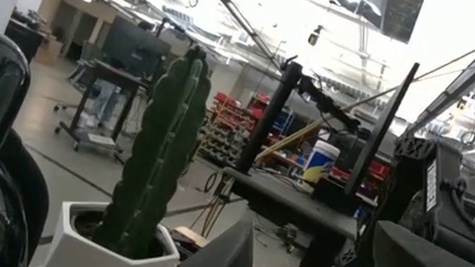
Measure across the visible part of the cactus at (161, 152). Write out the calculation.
Physical span: about 5.9 cm
Endpoints: (134, 141), (186, 162)
Apparent span = sqrt((186 - 134)^2 + (162 - 141)^2) = 56 px
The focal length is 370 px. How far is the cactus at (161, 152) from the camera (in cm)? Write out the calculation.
Distance = focal length * physical span / apparent span = 370 * 5.9 / 56 = 39.0 cm
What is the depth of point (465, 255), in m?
0.41
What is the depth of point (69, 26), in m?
4.36
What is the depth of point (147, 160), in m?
0.39
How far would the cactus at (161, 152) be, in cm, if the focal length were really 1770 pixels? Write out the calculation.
Distance = focal length * physical span / apparent span = 1770 * 5.9 / 56 = 186.5 cm
